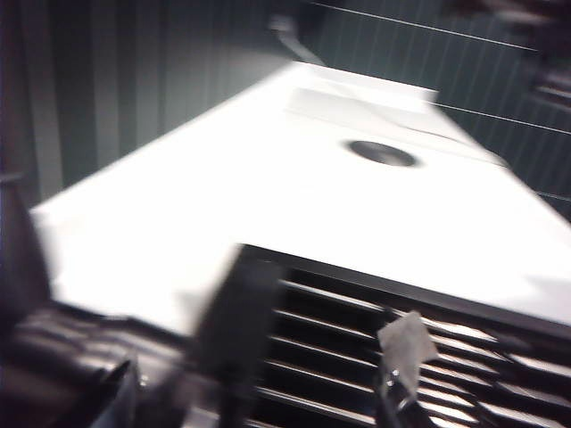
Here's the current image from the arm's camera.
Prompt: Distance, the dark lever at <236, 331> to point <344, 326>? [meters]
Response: 0.128 m

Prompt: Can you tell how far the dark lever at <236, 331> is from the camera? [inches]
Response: 11.2 in

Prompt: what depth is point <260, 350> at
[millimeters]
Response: 272 mm

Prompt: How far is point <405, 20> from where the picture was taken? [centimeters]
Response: 174.0 cm

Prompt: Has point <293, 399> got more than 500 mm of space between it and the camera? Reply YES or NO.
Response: NO

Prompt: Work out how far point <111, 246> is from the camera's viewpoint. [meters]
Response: 0.354 m

